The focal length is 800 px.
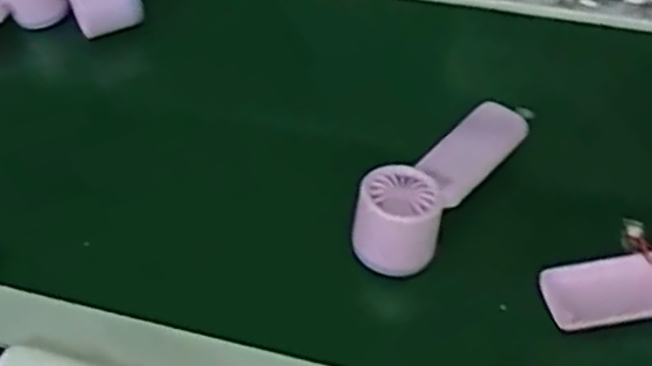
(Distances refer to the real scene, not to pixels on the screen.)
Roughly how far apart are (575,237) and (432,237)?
0.109 metres

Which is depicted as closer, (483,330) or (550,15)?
(483,330)

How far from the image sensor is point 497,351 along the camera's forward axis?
543mm

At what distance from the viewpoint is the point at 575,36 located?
728 mm

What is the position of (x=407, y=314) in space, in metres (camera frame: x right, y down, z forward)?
(0.057, 0.092, 0.564)

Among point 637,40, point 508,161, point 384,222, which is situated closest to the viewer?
point 384,222

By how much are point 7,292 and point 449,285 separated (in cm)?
29.8

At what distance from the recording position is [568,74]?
0.697 metres

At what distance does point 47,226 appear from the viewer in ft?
2.721

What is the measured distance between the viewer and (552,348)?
533mm

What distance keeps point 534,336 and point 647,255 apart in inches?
3.53

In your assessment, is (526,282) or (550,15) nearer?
(526,282)

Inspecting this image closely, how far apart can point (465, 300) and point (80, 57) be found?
0.410 m

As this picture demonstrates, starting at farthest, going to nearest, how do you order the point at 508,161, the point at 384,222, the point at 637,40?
1. the point at 637,40
2. the point at 508,161
3. the point at 384,222

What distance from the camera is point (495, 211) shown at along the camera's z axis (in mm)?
557

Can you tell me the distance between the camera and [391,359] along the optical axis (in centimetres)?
56.3

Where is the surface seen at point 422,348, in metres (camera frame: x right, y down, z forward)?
(0.067, 0.114, 0.555)

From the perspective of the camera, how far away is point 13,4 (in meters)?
0.684

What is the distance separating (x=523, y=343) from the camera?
53.8 cm

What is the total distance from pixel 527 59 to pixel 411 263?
11.06 inches

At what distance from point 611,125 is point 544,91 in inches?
2.56

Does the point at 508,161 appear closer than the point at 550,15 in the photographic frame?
Yes

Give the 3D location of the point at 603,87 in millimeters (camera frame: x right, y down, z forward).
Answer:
(234, -81, 683)
